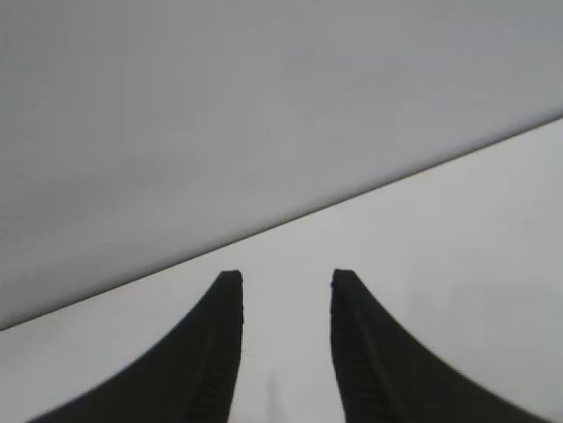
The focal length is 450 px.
| the point at <18, 139> depth value | 25.9 cm |
| farthest of the point at <149, 211> and the point at <406, 173> | The point at <406, 173> |
| the point at <511, 256> depth value | 40.3 cm |
| viewer distance to the point at <486, 329> | 36.6 cm |
| spatial distance the point at <18, 139> to the point at <406, 173> | 33.6 cm |
| the point at <407, 315> or the point at <297, 85> nearer camera | The point at <297, 85> |
| real distance the point at <511, 256> to the point at <149, 211> | 31.1 cm |
